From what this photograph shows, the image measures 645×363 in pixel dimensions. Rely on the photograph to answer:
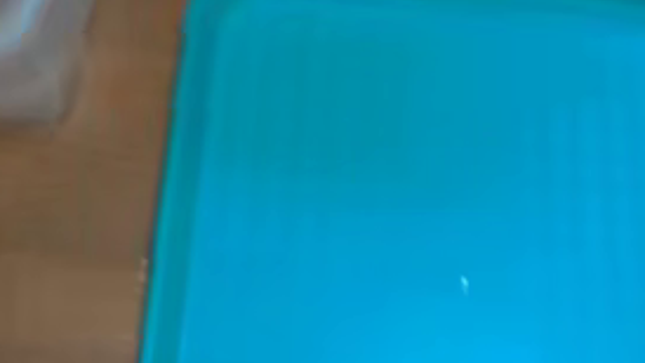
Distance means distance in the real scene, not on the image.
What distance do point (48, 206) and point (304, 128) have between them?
132 mm

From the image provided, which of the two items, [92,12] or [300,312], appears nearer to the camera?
[300,312]

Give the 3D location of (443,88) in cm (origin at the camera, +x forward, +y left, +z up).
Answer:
(41.6, -6.6, 5.0)

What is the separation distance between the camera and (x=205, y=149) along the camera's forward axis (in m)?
0.392

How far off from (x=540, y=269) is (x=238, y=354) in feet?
0.510

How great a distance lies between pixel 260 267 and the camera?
1.221ft

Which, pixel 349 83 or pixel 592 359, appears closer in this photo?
pixel 592 359

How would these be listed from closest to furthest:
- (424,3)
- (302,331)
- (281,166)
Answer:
1. (302,331)
2. (281,166)
3. (424,3)

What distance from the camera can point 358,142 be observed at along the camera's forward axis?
401mm

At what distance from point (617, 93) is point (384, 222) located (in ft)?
0.510

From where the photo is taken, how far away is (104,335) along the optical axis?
0.358 m

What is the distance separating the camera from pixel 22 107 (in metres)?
0.383

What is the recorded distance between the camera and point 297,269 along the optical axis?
0.373 metres

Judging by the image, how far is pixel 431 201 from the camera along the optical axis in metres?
0.391

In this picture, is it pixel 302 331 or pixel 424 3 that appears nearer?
pixel 302 331

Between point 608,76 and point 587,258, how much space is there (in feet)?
0.359

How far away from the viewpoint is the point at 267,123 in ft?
1.315

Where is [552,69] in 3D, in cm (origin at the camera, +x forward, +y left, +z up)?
(42.5, -12.8, 6.2)

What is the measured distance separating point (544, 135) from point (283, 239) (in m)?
0.152

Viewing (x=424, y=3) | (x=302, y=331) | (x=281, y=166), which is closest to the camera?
(x=302, y=331)

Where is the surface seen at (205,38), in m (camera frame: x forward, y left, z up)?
(0.411, 0.060, 0.074)

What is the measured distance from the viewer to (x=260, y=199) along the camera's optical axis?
385 millimetres

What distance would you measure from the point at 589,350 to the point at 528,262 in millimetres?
52
